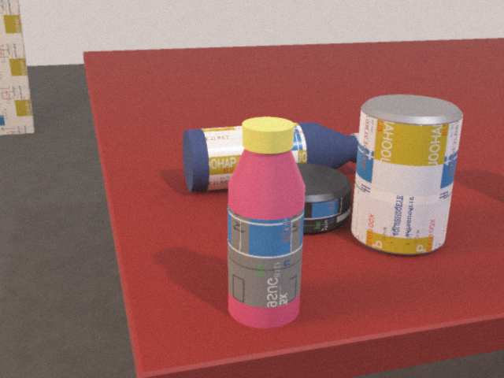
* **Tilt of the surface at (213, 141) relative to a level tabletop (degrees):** 36 deg
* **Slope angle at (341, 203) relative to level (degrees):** 90 deg
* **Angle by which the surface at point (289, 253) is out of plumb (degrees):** 0 deg
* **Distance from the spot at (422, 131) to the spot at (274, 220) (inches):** 5.6 inches
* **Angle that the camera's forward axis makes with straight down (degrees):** 68 deg
